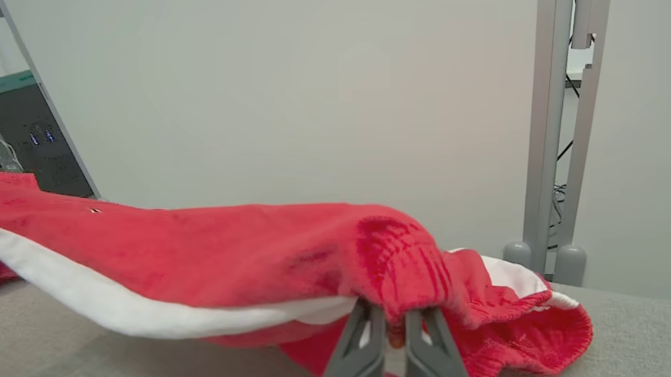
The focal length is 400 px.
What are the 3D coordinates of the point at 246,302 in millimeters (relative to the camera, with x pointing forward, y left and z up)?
(125, 27, -35)

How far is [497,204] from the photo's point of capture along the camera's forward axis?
21.29 inches

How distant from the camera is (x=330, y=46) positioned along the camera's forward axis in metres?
0.60

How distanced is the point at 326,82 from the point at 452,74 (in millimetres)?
190

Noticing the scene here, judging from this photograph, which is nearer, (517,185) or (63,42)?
(517,185)

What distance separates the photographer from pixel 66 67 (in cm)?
85.8

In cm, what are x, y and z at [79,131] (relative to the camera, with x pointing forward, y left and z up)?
(90.6, 51.1, 11.0)

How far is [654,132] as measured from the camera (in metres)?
0.42

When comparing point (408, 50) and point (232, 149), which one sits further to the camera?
point (232, 149)

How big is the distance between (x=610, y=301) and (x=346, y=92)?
45.2 cm

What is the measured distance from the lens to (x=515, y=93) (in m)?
0.49

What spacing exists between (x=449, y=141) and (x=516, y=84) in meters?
0.11

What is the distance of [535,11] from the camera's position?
17.78 inches

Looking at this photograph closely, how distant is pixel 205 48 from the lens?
2.375 feet

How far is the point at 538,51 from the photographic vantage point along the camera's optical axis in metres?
0.46

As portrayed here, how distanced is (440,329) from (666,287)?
1.845 feet

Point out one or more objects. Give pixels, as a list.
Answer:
- bunched garment [194, 259]
